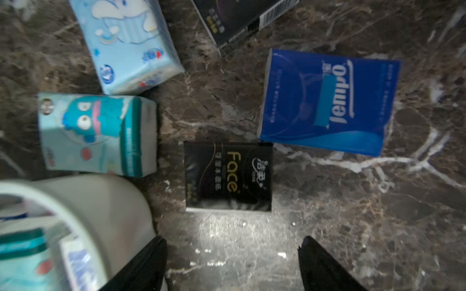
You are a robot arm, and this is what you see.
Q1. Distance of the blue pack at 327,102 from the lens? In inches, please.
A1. 4 inches

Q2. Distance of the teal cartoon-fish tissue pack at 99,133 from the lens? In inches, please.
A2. 4 inches

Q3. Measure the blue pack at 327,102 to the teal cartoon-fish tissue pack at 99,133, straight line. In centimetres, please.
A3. 15 centimetres

